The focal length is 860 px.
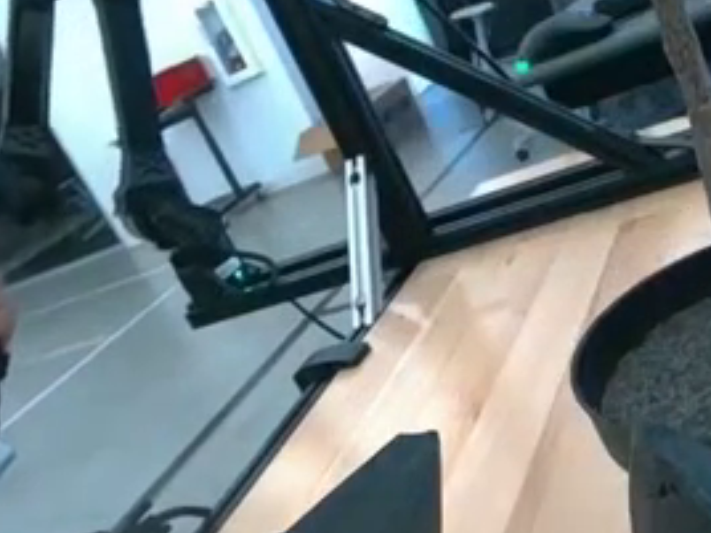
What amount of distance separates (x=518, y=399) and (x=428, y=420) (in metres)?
0.059

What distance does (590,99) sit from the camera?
37.81 inches

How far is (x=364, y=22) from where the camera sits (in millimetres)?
705

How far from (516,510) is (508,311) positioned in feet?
0.733

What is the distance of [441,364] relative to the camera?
0.562 m

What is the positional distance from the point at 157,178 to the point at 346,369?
11.90 inches

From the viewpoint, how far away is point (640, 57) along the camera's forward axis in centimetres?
92.0

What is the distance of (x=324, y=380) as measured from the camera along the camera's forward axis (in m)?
0.633

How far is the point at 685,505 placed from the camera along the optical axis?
81mm

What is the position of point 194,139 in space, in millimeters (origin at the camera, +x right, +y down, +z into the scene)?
(-772, -622, 4419)

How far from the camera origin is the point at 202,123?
440.8cm

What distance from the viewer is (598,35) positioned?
0.959 m

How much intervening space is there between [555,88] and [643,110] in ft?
0.332

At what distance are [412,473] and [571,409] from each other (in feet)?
1.227

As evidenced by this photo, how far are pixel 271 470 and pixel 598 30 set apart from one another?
67.2 cm

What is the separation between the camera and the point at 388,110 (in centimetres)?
75.5

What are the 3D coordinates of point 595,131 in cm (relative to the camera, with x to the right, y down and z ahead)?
(19.2, -10.7, 67.3)

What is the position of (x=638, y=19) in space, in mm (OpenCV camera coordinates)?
(321, -279, 954)
